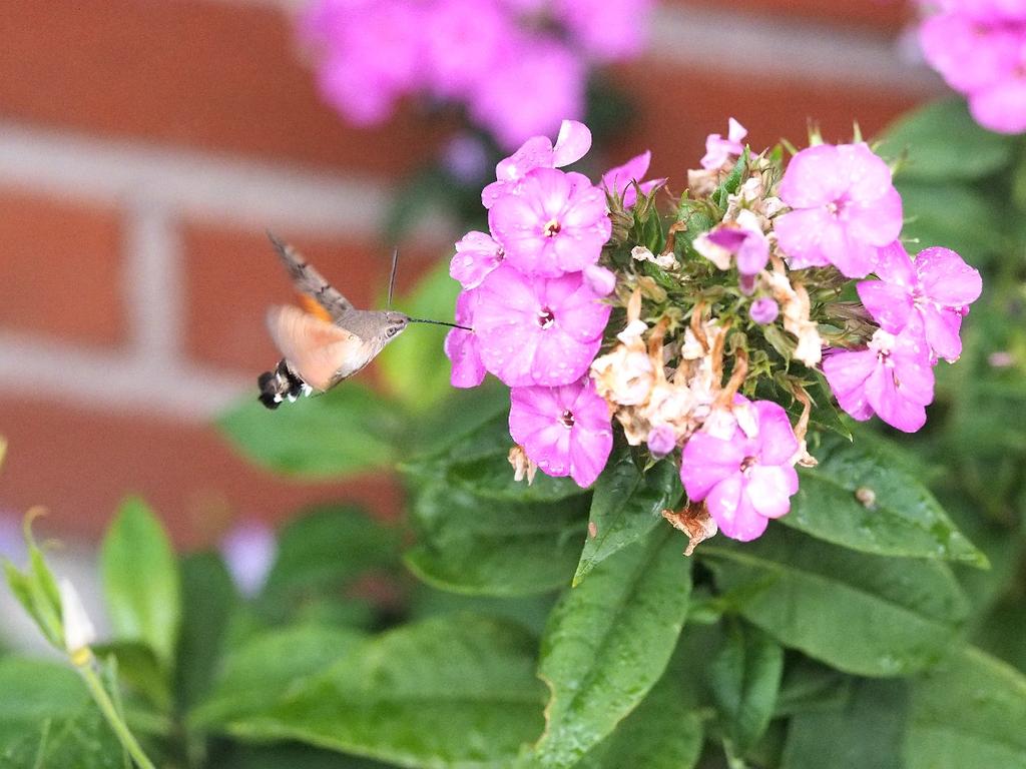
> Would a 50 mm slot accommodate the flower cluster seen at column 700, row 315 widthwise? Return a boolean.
False
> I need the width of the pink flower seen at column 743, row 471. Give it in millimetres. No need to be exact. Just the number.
26
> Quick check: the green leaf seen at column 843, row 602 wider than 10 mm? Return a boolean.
True
